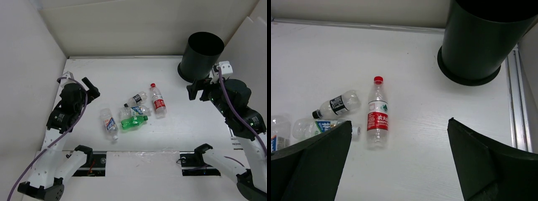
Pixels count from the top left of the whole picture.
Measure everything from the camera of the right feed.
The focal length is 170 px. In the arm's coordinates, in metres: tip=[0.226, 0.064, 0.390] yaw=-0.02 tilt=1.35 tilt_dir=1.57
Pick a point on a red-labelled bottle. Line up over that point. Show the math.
Red-labelled bottle: at (377, 113)
Spot straight below the gripper: (413, 166)
Offset right in the image ≈ -0.100 m
Offset up in the image ≈ 0.142 m
Image right, in the arm's axes = (cos(yaw), sin(yaw)) = (cos(-0.02), sin(-0.02)) = (1.000, -0.020)
Image up, in the arm's axes = (-sin(yaw), cos(yaw)) = (0.020, 1.000)
Move = offset right × image right + offset up × image up = -0.100 × (1.000, -0.020) + 0.142 × (0.020, 1.000) = (-0.097, 0.144) m
New position = tip + move = (0.226, 0.064) + (-0.097, 0.144) = (0.129, 0.208) m
Length of the move = √((-0.097)² + 0.144²) = 0.174 m
Lined up to begin with (within 0.02 m)? 0.174 ≥ 0.02, so no
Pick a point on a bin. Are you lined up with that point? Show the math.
Bin: at (479, 42)
Spot straight below the gripper: (413, 166)
Offset right in the image ≈ 0.181 m
Offset up in the image ≈ 0.267 m
Image right, in the arm's axes = (cos(yaw), sin(yaw)) = (cos(-0.02), sin(-0.02)) = (1.000, -0.020)
Image up, in the arm's axes = (-sin(yaw), cos(yaw)) = (0.020, 1.000)
Move = offset right × image right + offset up × image up = 0.181 × (1.000, -0.020) + 0.267 × (0.020, 1.000) = (0.186, 0.263) m
New position = tip + move = (0.226, 0.064) + (0.186, 0.263) = (0.412, 0.327) m
Length of the move = √(0.186² + 0.263²) = 0.322 m
Lined up (within 0.02 m)? 0.322 ≥ 0.02, so no
